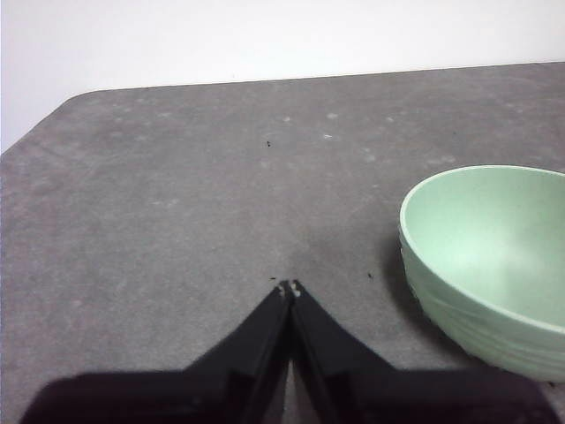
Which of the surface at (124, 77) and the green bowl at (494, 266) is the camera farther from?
surface at (124, 77)

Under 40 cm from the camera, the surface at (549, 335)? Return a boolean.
true

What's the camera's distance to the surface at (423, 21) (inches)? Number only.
28.8

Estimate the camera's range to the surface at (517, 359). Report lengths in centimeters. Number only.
19.0

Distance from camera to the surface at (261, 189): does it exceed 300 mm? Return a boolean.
true

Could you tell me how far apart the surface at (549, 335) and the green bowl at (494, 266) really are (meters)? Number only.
0.132

